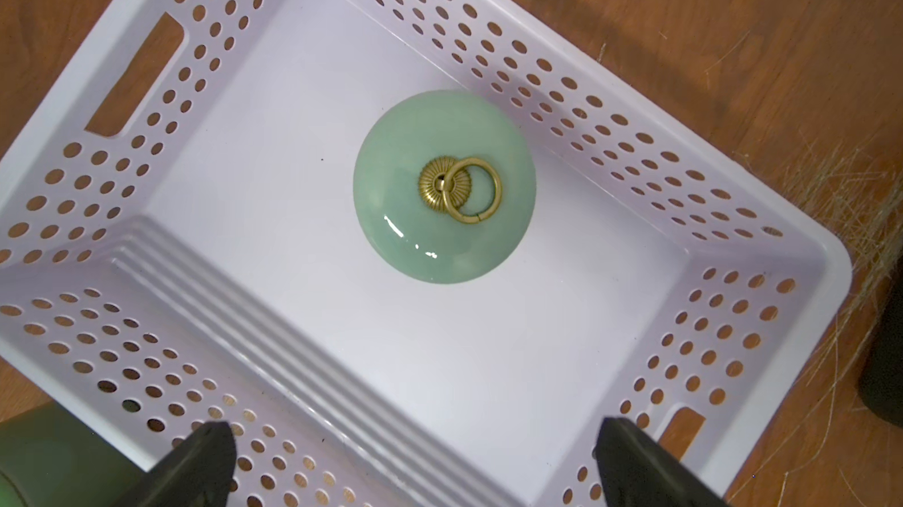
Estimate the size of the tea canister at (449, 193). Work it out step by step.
True size ≈ 7.7 cm
Edge pixels: (378, 120), (509, 255)
Size in the image = √((509 - 378)² + (255 - 120)²) = 188 px
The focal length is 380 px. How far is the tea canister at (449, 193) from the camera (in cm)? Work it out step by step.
Distance = focal length · true size / size in the image = 380 · 7.7 / 188 = 15.6 cm
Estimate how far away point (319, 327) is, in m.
0.248
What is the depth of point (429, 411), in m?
0.246
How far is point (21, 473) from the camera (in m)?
0.175
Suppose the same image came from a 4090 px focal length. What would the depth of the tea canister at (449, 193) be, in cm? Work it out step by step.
Distance = focal length · true size / size in the image = 4090 · 7.7 / 188 = 167.5 cm
